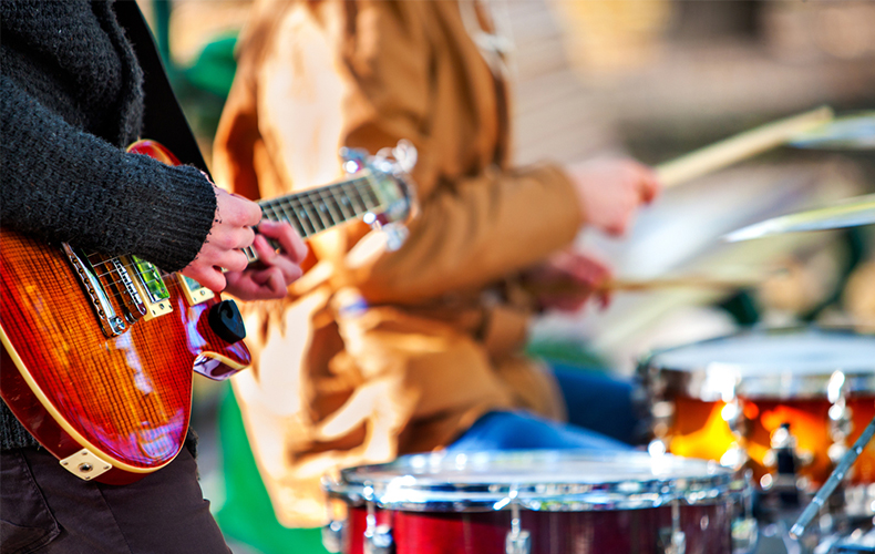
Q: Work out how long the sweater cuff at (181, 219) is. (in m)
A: 0.1 m
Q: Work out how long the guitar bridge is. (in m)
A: 0.1 m
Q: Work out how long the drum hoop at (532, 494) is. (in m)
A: 0.4 m
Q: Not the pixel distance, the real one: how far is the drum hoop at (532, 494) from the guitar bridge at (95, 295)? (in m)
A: 0.5 m
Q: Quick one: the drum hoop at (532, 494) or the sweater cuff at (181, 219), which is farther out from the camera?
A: the drum hoop
